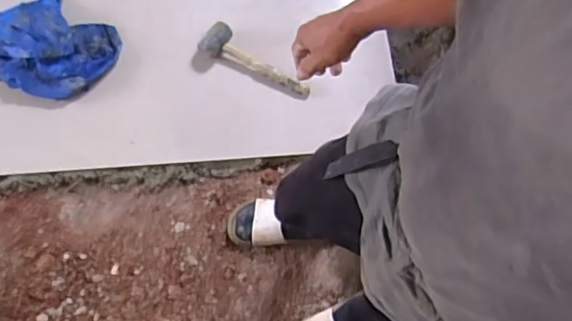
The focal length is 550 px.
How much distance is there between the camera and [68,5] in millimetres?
1402

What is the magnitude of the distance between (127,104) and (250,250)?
0.470m

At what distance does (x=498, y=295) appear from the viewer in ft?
1.151

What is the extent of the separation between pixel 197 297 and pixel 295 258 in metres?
0.247

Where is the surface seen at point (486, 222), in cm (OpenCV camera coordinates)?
(11.6, 3.7, 34.1)

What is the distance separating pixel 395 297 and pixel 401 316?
0.072 ft

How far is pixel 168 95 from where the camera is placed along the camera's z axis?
53.03 inches

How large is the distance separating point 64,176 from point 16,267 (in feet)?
0.785

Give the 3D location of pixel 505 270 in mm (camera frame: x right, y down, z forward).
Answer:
(125, 64, 337)

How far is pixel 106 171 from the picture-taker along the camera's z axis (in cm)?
131.4

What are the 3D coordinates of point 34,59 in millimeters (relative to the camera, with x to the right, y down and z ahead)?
(-629, -250, 1300)

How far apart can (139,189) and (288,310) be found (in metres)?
0.459

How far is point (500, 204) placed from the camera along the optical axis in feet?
1.054

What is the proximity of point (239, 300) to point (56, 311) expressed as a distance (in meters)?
0.419

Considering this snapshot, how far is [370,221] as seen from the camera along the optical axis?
616 millimetres

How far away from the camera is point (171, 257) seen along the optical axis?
4.202ft

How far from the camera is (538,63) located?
10.15 inches

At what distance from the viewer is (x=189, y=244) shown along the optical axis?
1291 millimetres

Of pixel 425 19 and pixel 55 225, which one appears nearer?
pixel 425 19
